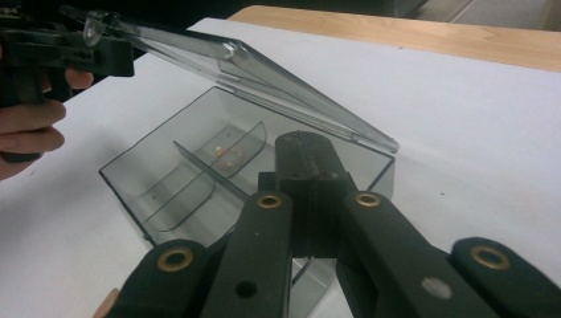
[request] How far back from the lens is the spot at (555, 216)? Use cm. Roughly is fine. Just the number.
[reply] 16
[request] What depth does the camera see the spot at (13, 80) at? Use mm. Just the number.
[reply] 211
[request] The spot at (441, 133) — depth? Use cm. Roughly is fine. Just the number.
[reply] 22
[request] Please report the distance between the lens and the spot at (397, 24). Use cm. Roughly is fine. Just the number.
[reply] 39
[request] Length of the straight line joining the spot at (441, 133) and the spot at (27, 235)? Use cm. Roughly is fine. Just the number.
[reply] 37
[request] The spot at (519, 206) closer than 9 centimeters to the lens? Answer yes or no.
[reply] No.
